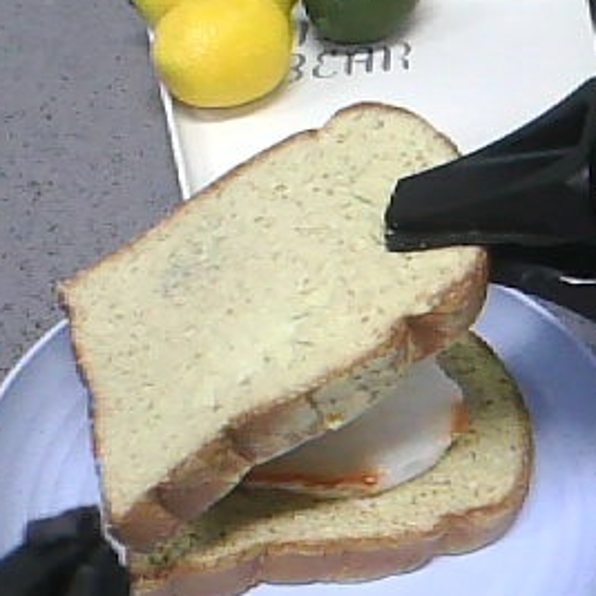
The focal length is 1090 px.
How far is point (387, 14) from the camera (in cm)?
60.1
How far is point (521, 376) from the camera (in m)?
0.418
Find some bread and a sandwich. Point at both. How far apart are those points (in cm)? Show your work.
Bread: pixel (260, 315), depth ≈ 32.1 cm
Sandwich: pixel (304, 418), depth ≈ 30.9 cm
Gap in the image plane ≈ 3.3 cm
Depth gap = 32.1 − 30.9 = 1.2 cm
Total distance = √(gap in the image plane² + depth gap²) = √(3.3² + 1.2²) = 3.5 cm
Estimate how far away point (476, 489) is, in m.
0.366
